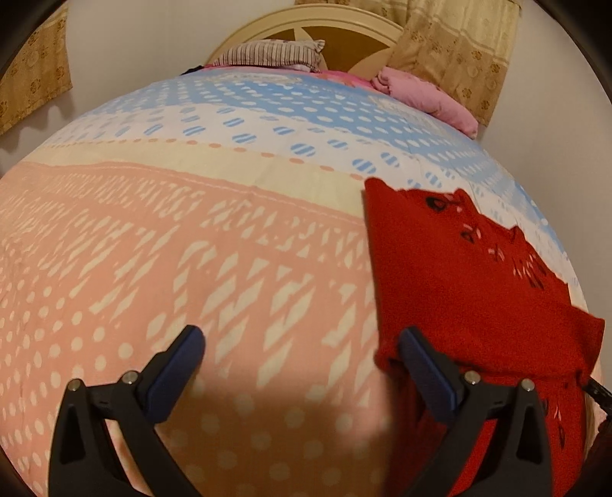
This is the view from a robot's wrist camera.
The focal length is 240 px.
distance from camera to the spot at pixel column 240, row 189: 17.4 centimeters
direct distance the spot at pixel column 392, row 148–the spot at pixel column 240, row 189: 25.7 centimeters
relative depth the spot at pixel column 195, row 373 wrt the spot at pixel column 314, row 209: -8.4 centimeters
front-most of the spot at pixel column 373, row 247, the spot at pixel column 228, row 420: the spot at pixel column 228, row 420
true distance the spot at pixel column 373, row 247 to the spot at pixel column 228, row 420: 13.2 centimeters
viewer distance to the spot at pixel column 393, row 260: 13.4 centimeters
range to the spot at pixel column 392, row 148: 30.7 centimeters
